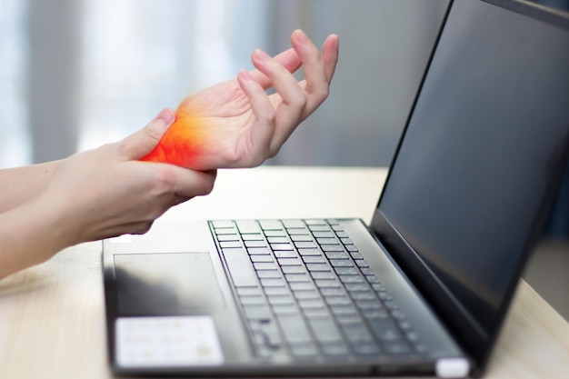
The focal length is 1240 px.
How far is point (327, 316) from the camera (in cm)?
105.7
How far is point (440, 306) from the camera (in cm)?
110.0
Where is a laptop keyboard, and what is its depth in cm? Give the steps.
Location: (310, 291)
Opposite edges: (210, 225), (419, 353)
Apparent size = sqrt((419 - 210)^2 + (353 - 225)^2) = 245 px
Physical size: about 21.8 cm
Depth = focal length * physical size / apparent size = 1240 * 21.8 / 245 = 110.3 cm
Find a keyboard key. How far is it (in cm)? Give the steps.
Location: (240, 267)
Opposite edges: (229, 249), (250, 286)
Apparent size = sqrt((250 - 229)^2 + (286 - 249)^2) = 43 px
Physical size: about 4.0 cm
Depth = focal length * physical size / apparent size = 1240 * 4.0 / 43 = 115.3 cm
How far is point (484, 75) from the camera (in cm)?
116.0
